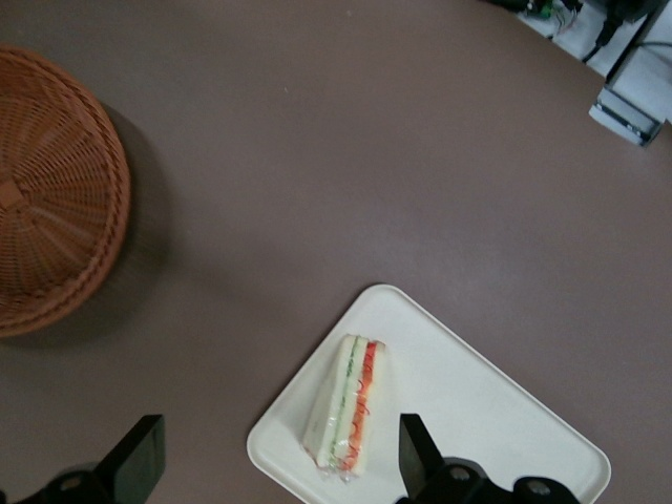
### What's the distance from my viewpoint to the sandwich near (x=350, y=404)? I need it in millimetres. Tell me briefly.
Somewhere near 409 mm.

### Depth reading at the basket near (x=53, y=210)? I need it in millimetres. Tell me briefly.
439 mm, roughly.

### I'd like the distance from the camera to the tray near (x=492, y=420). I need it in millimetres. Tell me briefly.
475 mm from the camera.

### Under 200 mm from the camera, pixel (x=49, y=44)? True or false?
false

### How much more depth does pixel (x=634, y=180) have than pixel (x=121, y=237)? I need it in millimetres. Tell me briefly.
63 mm farther.

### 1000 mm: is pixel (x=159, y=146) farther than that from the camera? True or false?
false

